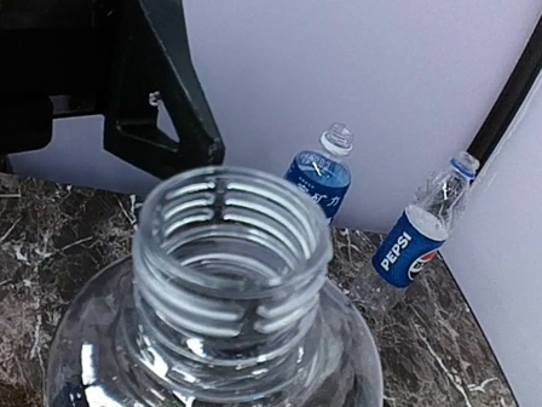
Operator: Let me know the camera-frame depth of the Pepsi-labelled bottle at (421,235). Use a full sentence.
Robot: The range from the camera to the Pepsi-labelled bottle at (421,235) is 0.427 m.
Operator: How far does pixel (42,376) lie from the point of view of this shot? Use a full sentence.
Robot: The distance from the camera to pixel (42,376) comes out to 0.295 m.
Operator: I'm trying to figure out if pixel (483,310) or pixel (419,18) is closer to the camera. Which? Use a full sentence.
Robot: Of pixel (419,18) and pixel (483,310), the one nearer the lens is pixel (419,18).
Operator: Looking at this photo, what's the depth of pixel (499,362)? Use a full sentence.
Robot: Pixel (499,362) lies at roughly 0.550 m from the camera.
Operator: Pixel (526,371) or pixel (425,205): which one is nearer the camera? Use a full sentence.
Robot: From the camera's viewpoint, the closer of pixel (526,371) and pixel (425,205) is pixel (425,205).
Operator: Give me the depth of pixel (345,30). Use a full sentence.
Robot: In this image, the depth of pixel (345,30) is roughly 0.487 m.
